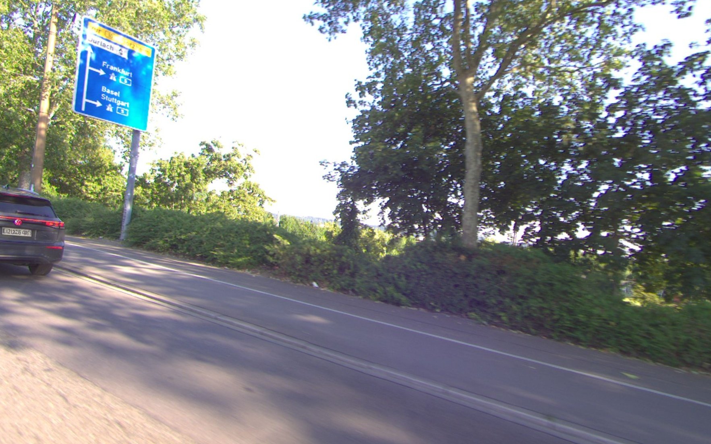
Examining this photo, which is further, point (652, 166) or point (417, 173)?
point (417, 173)

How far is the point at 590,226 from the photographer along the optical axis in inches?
411

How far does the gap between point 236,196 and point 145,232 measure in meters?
11.2

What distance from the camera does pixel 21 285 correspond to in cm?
722

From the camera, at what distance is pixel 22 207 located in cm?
750

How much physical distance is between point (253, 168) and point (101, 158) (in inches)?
576

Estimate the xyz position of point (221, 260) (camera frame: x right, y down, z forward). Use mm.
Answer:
(-4214, 1169, 12638)

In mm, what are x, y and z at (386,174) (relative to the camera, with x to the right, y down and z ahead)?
(927, -1317, 11600)

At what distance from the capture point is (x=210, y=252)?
13167 millimetres

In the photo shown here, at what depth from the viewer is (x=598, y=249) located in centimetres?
843

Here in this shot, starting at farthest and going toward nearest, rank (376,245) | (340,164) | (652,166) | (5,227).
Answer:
(376,245) > (340,164) > (652,166) > (5,227)

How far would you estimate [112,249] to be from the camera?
572 inches

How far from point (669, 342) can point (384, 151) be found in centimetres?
777

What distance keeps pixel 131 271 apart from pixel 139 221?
6.17 meters

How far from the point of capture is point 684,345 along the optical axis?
6.65m

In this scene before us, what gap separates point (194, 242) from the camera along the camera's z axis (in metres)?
13.7

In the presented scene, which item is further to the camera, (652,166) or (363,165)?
(363,165)

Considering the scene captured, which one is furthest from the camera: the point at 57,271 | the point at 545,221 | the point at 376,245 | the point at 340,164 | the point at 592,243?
the point at 376,245

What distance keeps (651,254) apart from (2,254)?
12864 millimetres

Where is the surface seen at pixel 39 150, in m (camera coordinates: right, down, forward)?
(-16.61, -3.60, 21.72)

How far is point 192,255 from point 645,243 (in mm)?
13462

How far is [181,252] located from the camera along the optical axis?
14.2 metres
